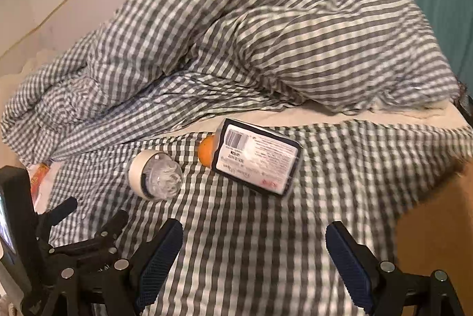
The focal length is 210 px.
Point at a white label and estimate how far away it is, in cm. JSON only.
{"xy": [257, 156], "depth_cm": 28.5}
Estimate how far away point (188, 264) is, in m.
0.259
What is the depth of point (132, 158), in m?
0.388
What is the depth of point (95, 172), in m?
0.400
